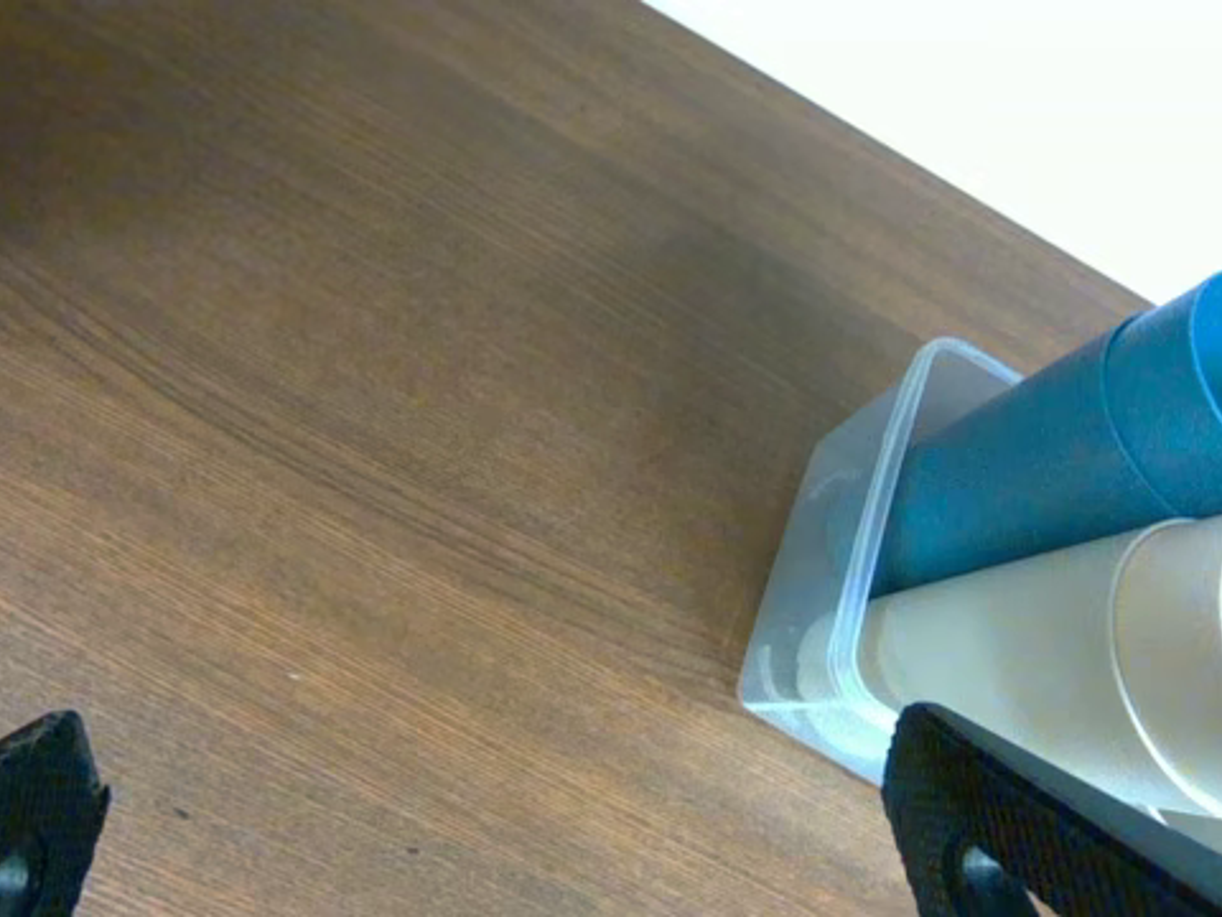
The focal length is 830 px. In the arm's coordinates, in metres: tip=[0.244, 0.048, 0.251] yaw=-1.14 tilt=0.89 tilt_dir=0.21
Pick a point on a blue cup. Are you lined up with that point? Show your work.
Blue cup: pixel (1151, 431)
Spot straight below the gripper: (321, 793)
Gap right in the image ≈ 0.242 m
Gap up in the image ≈ 0.109 m
Image right, in the arm's axes = (cos(yaw), sin(yaw)) = (cos(-1.14), sin(-1.14)) = (0.418, -0.909)
Image up, in the arm's axes = (-sin(yaw), cos(yaw)) = (0.909, 0.418)
Move = gap right × image right + gap up × image up = 0.242 × (0.418, -0.909) + 0.109 × (0.909, 0.418) = (0.200, -0.174) m
Goal = tip + move = (0.244, 0.048) + (0.200, -0.174) = (0.444, -0.126) m
Length of the move = √(0.200² + (-0.174)²) = 0.265 m
Lined up (within 0.02 m)? 0.265 ≥ 0.02, so no
